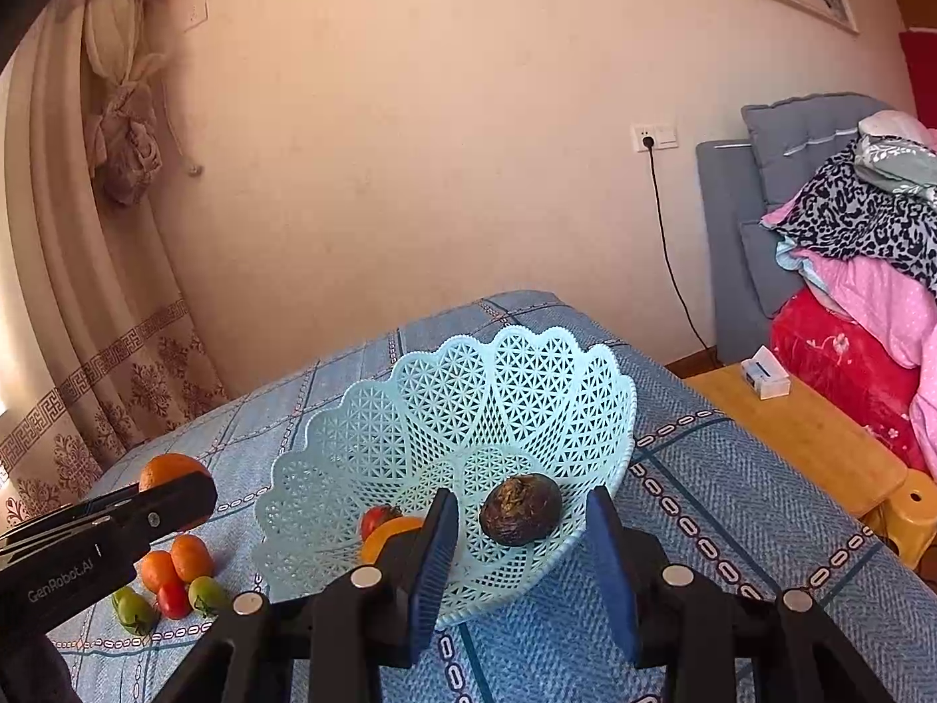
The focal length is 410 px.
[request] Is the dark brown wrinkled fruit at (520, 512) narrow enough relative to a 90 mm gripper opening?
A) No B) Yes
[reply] B) Yes
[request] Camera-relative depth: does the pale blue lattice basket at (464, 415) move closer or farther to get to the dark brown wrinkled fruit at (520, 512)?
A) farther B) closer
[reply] B) closer
